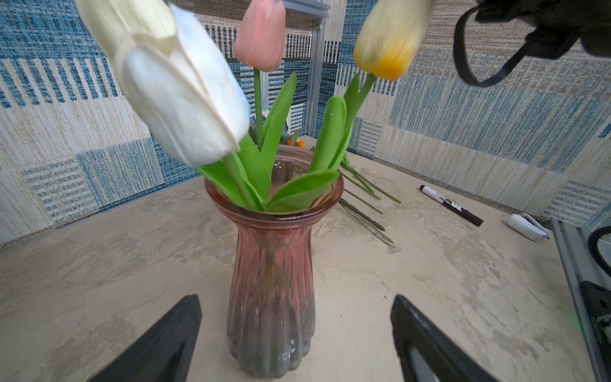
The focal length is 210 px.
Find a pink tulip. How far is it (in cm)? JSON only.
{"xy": [259, 41], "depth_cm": 14.5}
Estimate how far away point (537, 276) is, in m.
0.371
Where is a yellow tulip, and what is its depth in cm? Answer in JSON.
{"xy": [391, 35], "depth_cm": 10.9}
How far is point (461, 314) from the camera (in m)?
0.306
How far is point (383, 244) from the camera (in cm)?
40.4
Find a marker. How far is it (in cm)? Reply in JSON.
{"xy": [438, 196], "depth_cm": 53.2}
